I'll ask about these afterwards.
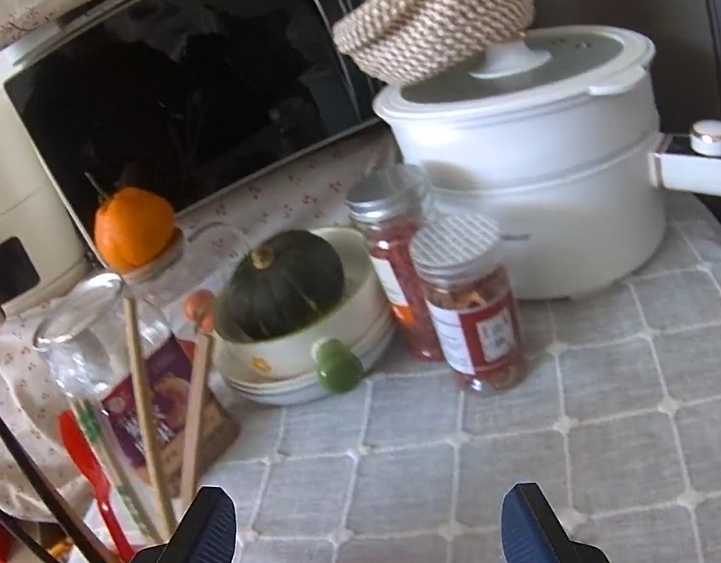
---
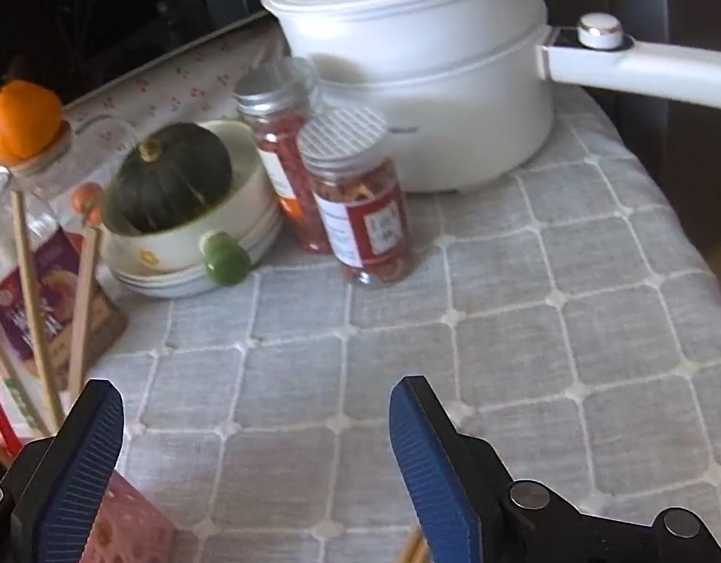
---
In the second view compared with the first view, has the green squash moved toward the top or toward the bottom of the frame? toward the top
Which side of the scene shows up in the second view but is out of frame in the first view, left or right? right
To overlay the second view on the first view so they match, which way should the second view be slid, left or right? right
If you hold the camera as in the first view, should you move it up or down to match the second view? down
